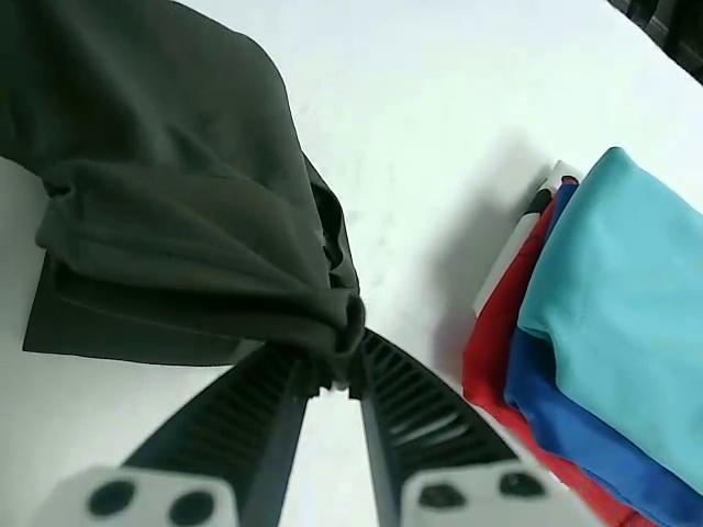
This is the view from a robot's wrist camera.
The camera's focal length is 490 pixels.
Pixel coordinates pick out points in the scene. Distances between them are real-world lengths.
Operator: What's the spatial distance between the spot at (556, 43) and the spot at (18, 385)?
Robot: The direct distance between the spot at (556, 43) and the spot at (18, 385) works out to 37.3cm.
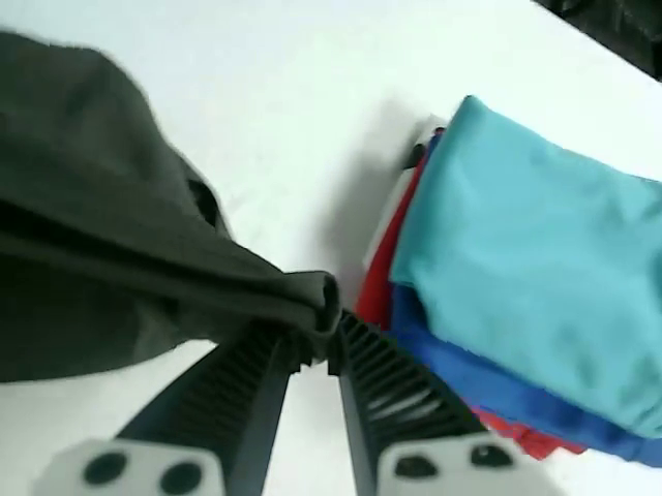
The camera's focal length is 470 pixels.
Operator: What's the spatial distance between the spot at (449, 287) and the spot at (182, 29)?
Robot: The direct distance between the spot at (449, 287) and the spot at (182, 29) works out to 21.8cm.
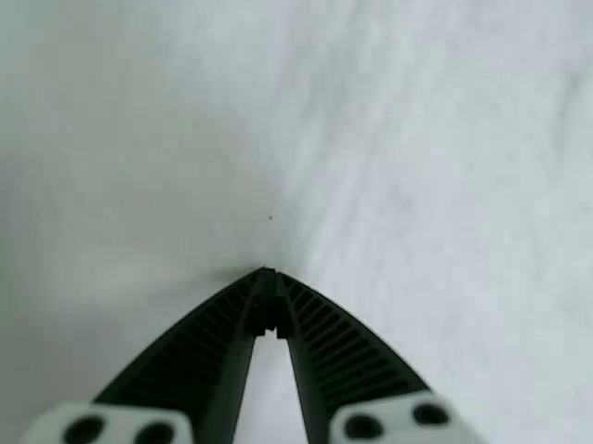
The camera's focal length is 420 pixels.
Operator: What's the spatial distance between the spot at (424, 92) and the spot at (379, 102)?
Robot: The direct distance between the spot at (424, 92) and the spot at (379, 102) works out to 1.2cm.
